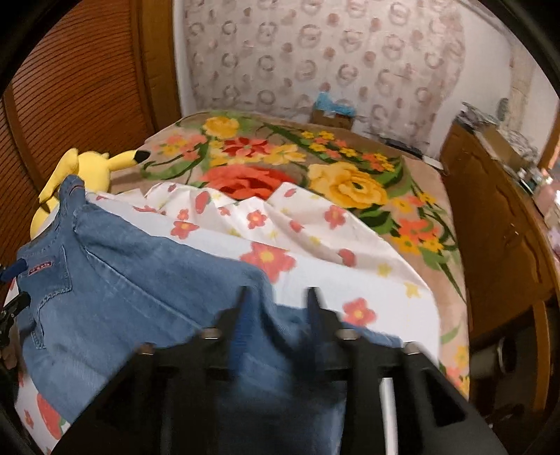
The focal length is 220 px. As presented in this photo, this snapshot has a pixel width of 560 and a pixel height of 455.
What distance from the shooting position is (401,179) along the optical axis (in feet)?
2.66

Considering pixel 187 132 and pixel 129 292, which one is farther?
pixel 187 132

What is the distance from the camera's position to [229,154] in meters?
0.81

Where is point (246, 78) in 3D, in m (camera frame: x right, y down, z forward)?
(-0.245, -1.280, 1.398)

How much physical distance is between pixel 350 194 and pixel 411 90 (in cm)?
120.6

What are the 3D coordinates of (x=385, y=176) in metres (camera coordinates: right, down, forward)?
(0.446, -0.256, 0.803)

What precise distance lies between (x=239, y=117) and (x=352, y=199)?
2.473 feet

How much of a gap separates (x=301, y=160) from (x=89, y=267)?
789mm

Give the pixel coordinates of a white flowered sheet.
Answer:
(350, 266)

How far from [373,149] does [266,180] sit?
1.976 ft

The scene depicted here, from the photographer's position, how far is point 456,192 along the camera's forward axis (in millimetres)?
1127

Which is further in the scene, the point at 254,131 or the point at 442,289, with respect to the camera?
the point at 254,131

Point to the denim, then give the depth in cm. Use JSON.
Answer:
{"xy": [140, 287], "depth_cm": 15.9}

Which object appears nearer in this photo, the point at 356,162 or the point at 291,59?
the point at 356,162

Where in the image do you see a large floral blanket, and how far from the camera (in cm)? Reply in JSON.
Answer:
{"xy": [315, 168], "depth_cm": 78.8}

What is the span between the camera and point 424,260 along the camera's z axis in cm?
52.3

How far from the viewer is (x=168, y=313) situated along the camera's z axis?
5.85 inches

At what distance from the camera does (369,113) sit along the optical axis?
1361 mm

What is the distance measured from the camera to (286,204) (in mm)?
508

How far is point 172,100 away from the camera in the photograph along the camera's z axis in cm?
152.9
